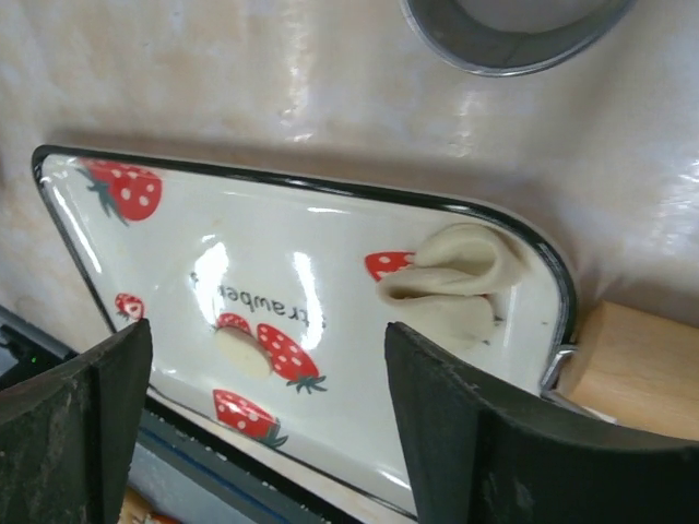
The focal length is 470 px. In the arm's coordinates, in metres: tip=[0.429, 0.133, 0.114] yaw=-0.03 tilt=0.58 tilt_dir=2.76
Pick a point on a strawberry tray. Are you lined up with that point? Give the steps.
Strawberry tray: at (244, 255)
Where the gripper would land: (382, 197)
Offset right in the image ≈ -0.082 m
Offset up in the image ≈ -0.068 m
Image right, in the arm's axes = (cos(yaw), sin(yaw)) = (cos(-0.03), sin(-0.03)) = (1.000, -0.030)
Image up, in the arm's axes = (-sin(yaw), cos(yaw)) = (0.030, 1.000)
Move = offset right × image right + offset up × image up = -0.082 × (1.000, -0.030) + (-0.068) × (0.030, 1.000) = (-0.084, -0.066) m
New position = tip + move = (0.429, 0.133) + (-0.084, -0.066) = (0.345, 0.067) m
Distance to move = √((-0.084)² + (-0.066)²) = 0.107 m
Lined up (within 0.02 m)? 0.107 ≥ 0.02, so no
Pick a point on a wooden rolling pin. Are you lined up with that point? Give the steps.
Wooden rolling pin: at (652, 371)
Where the gripper would land: (382, 197)
Offset right in the image ≈ 0.114 m
Offset up in the image ≈ -0.017 m
Image right, in the arm's axes = (cos(yaw), sin(yaw)) = (cos(-0.03), sin(-0.03)) = (1.000, -0.030)
Image up, in the arm's axes = (-sin(yaw), cos(yaw)) = (0.030, 1.000)
Move = offset right × image right + offset up × image up = 0.114 × (1.000, -0.030) + (-0.017) × (0.030, 1.000) = (0.113, -0.020) m
New position = tip + move = (0.429, 0.133) + (0.113, -0.020) = (0.542, 0.113) m
Distance to move = √(0.113² + (-0.020)²) = 0.115 m
Lined up (within 0.02 m)? 0.115 ≥ 0.02, so no
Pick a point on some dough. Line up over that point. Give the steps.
Dough: at (237, 344)
Where the gripper would land: (382, 197)
Offset right in the image ≈ -0.089 m
Offset up in the image ≈ -0.152 m
Image right, in the arm's axes = (cos(yaw), sin(yaw)) = (cos(-0.03), sin(-0.03)) = (1.000, -0.030)
Image up, in the arm's axes = (-sin(yaw), cos(yaw)) = (0.030, 1.000)
Move = offset right × image right + offset up × image up = -0.089 × (1.000, -0.030) + (-0.152) × (0.030, 1.000) = (-0.094, -0.149) m
New position = tip + move = (0.429, 0.133) + (-0.094, -0.149) = (0.335, -0.016) m
Distance to move = √((-0.094)² + (-0.149)²) = 0.176 m
Already lined up (within 0.02 m)? 0.176 ≥ 0.02, so no
